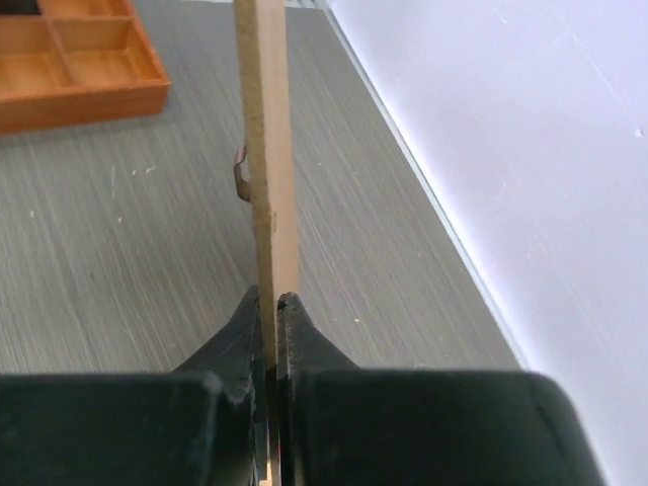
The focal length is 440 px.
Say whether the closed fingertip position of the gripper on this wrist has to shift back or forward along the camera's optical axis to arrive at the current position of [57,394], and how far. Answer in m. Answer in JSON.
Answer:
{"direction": "back", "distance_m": 0.117}

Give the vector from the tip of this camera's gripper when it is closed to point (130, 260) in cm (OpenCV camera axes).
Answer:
(-16.1, -0.4, 23.9)

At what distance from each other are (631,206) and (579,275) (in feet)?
0.316

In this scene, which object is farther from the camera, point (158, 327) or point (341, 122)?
point (341, 122)

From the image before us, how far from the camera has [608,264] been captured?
517mm

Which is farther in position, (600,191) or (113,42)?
(600,191)

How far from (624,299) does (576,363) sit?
4.13 inches

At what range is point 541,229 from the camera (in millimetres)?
564

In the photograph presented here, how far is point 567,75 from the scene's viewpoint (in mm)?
505

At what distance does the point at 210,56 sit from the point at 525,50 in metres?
0.377

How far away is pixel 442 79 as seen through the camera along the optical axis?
2.027 ft

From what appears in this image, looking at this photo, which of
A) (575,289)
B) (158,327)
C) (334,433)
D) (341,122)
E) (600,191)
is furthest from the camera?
(341,122)

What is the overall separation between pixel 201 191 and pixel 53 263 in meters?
0.162

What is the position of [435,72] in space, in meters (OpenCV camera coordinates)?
(0.153, -0.236, 0.622)

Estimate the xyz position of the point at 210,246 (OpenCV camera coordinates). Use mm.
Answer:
(-115, 4, 434)

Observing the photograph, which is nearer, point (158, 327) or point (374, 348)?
point (158, 327)

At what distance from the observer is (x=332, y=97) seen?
0.627 meters

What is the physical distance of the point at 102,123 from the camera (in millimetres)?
429

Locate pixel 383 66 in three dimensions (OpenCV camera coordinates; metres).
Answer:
(0.090, -0.272, 0.688)

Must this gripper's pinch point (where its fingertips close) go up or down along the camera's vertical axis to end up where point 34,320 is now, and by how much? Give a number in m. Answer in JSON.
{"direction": "down", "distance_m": 0.042}

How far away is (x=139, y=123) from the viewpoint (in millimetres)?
450

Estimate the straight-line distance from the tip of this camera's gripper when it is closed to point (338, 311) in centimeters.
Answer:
33.7

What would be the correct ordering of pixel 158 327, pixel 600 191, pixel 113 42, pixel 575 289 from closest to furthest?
pixel 158 327
pixel 113 42
pixel 600 191
pixel 575 289

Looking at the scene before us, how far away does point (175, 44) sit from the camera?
0.522 meters

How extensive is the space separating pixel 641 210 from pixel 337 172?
0.327m

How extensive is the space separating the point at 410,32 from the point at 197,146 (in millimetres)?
364

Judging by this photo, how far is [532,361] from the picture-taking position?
598 mm
